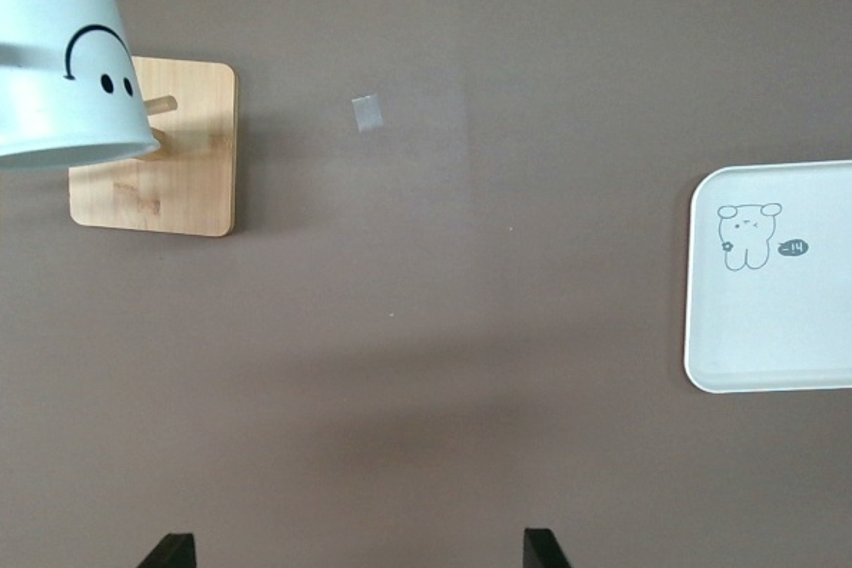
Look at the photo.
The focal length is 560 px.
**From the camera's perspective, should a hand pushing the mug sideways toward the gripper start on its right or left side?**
left

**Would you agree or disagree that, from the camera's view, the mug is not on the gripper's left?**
disagree

